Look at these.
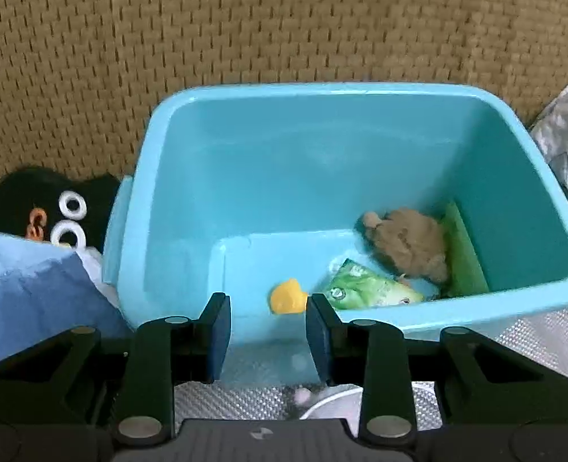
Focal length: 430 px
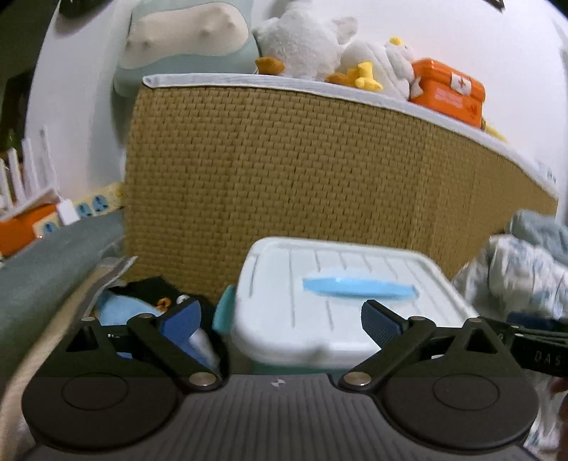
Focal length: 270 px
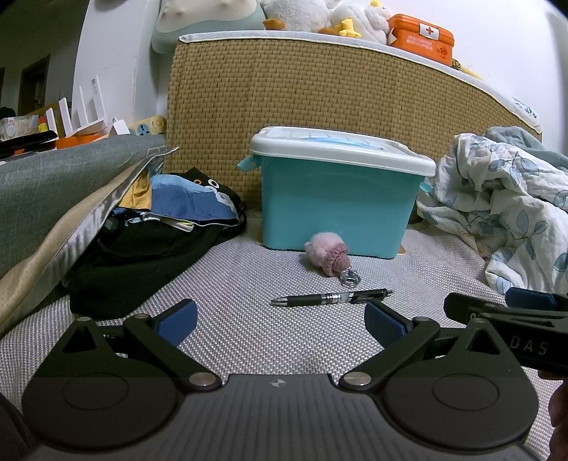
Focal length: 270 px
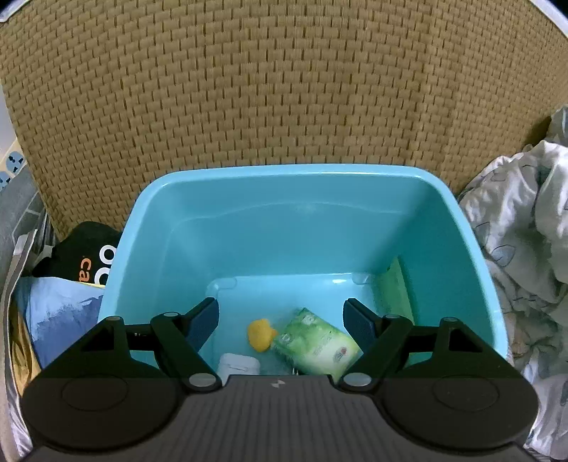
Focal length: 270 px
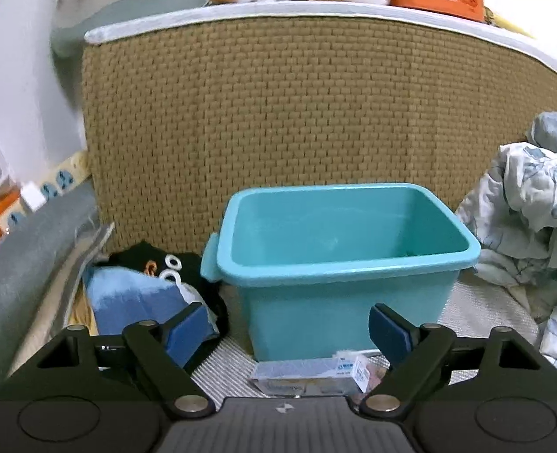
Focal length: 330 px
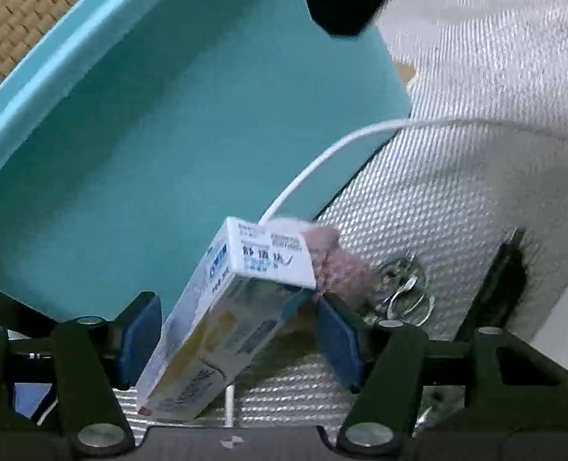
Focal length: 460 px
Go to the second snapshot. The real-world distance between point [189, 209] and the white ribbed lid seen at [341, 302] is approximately 29.8 cm.
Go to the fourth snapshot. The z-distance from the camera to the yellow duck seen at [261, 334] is 26.6 cm.
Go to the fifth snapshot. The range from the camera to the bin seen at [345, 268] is 27.0 cm.
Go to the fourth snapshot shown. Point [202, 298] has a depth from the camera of 28.6 cm.
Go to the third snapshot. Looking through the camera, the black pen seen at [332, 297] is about 27.9 cm away.
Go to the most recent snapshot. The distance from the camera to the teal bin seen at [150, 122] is 16.9 cm.
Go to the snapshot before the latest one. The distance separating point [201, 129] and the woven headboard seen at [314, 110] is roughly 17.3 cm.
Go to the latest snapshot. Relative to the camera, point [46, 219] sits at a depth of 16.5 cm.
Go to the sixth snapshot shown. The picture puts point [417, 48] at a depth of 27.9 cm.
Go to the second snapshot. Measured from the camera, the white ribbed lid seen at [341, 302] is 24.7 cm away.
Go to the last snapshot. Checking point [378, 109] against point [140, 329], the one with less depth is point [140, 329].
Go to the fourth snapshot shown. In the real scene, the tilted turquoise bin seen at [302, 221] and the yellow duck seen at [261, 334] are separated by 12.6 cm, point to point.
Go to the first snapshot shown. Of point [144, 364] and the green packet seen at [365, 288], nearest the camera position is point [144, 364].
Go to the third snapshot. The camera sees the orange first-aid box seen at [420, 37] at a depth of 48.5 cm.
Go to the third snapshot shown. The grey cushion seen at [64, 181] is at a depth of 24.3 cm.
